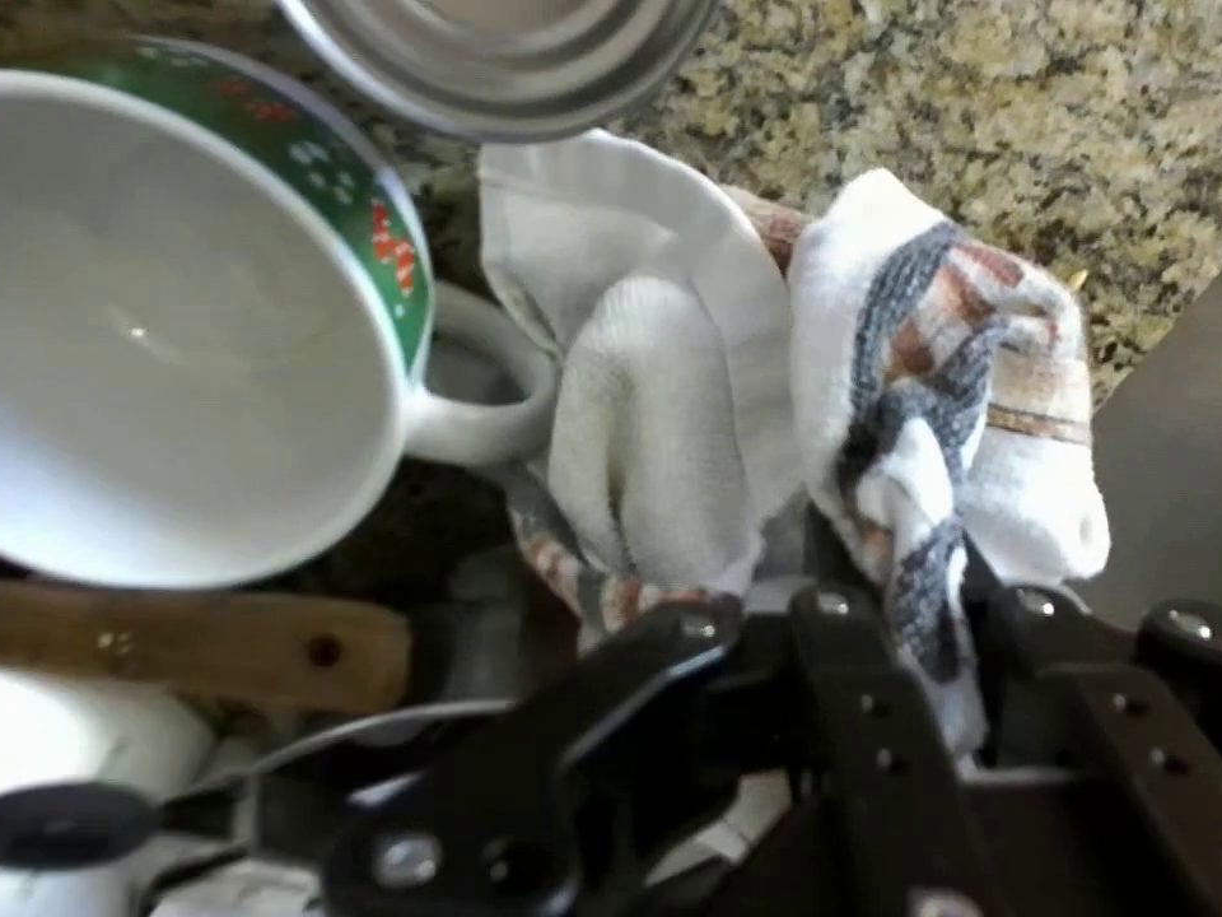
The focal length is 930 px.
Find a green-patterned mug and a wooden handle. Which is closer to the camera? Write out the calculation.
Green-patterned mug: pixel (164, 297), depth ~ 26.2 cm
Wooden handle: pixel (276, 651), depth ~ 21.3 cm
Comparison: 21.3 < 26.2
Closer: wooden handle
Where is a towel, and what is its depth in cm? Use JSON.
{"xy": [831, 358], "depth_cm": 14.7}
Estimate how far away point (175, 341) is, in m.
0.265
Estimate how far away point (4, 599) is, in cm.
22.2
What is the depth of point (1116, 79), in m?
0.272
